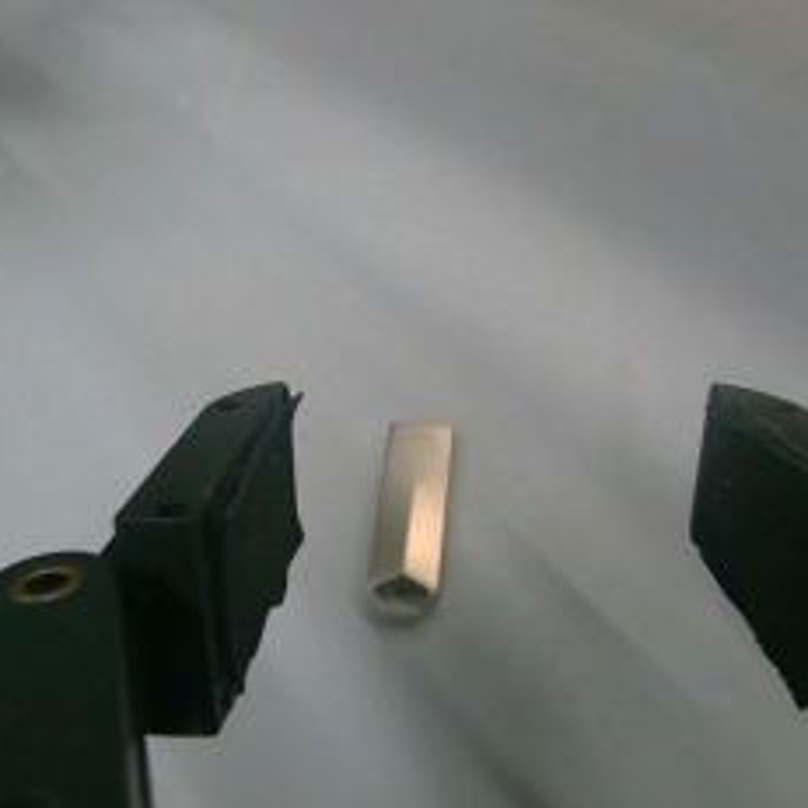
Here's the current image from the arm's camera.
Input: Grasp planning: width of the small metal hex post?
A: 4.9 centimeters B: 1.2 centimeters C: 2.5 centimeters
Output: B
Input: Which has the lower depth value, the small metal hex post or the white table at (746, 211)?
A: the white table B: the small metal hex post
Output: B
